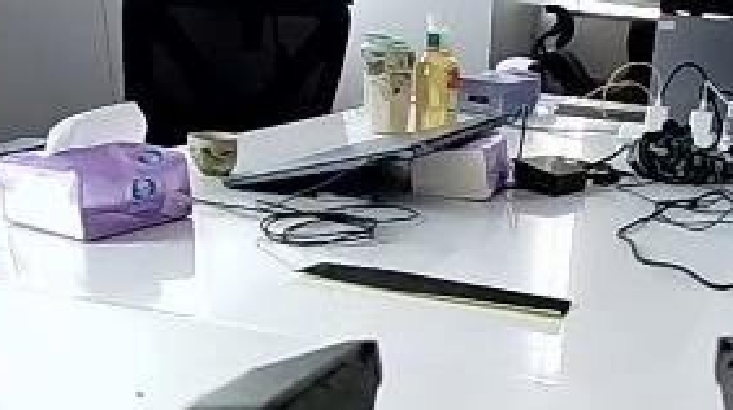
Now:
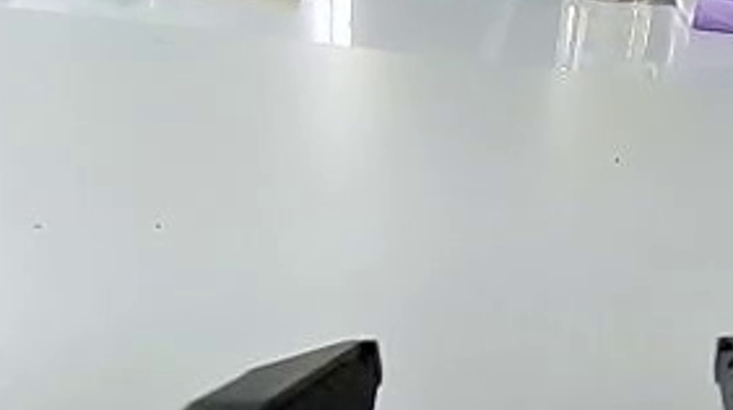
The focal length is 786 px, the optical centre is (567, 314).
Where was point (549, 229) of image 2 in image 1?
out of view
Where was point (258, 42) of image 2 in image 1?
[531, 392]
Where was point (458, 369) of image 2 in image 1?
out of view
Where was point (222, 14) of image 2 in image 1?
[501, 351]
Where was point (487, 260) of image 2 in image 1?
out of view
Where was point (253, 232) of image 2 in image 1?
out of view
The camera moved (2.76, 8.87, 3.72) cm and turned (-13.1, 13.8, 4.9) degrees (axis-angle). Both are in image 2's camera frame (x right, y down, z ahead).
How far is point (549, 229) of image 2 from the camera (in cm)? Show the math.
In image 1: out of view, so can't triangulate
Depth ≈ 27.4 cm
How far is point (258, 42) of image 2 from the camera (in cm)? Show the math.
In image 1: (531, 392)
Lens distortion: small
Without the rotation = (531, 392) rotated by (13.1, -13.8, -4.9) degrees = (334, 222)
Disparity in y = 222 - 42 = 180 px
Pixels from centre = 222 - 314 = -92 px
Depth = (focal length · move down - pixels from centre · move ahead) / disparity = (786 · 8.87 - (-92) · 3.72) / 180 = (6971.82 - (-342.24)) / 180 = 7314.06 / 180 = 40.6 cm
